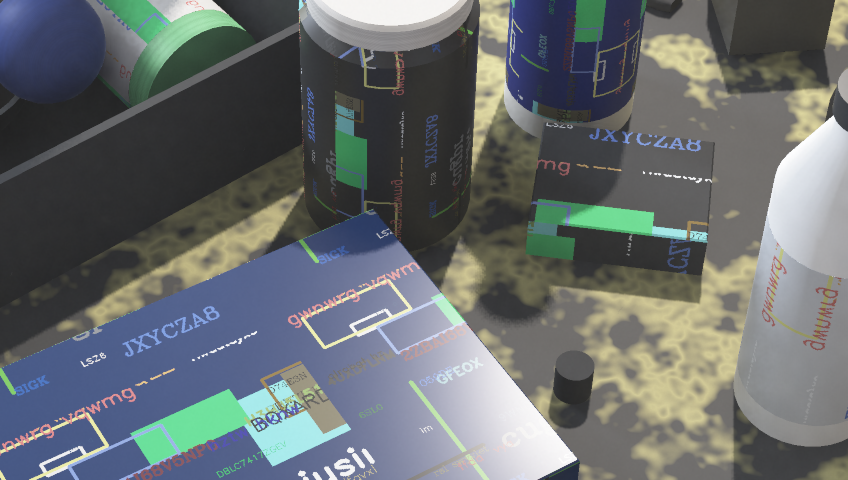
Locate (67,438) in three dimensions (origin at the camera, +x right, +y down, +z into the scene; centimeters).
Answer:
(-14.2, 7.9, 84.3)

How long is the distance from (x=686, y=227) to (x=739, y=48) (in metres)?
0.15

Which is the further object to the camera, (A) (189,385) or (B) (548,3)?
(B) (548,3)

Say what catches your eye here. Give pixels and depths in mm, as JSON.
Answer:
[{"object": "ball", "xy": [49, 48], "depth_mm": 981}]

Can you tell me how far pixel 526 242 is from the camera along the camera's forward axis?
1.00m

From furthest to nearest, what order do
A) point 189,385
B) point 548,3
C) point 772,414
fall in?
point 548,3
point 772,414
point 189,385

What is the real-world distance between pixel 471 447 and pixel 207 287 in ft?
0.46

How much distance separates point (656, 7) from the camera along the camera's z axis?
3.689 feet

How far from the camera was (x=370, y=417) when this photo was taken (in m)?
0.85

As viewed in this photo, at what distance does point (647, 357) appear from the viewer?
0.96 metres

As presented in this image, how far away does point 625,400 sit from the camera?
947mm

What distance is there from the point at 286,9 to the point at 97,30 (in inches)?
4.02

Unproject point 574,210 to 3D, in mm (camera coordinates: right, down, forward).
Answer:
(71, -14, 992)

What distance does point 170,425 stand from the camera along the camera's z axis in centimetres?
84.9

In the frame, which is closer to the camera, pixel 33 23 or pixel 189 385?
pixel 189 385

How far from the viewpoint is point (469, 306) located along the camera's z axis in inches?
38.70

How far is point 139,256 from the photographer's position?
1000mm

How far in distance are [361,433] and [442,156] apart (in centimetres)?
16.5
